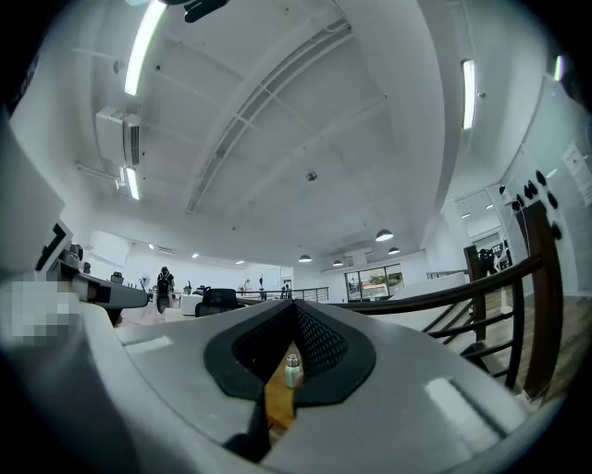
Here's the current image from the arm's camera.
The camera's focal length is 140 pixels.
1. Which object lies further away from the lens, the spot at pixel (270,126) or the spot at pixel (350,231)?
the spot at pixel (350,231)
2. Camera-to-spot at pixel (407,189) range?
approx. 3.09 meters
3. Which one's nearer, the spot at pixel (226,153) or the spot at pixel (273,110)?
the spot at pixel (273,110)
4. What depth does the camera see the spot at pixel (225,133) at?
approx. 1.82 meters
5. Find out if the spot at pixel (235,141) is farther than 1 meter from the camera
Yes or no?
yes
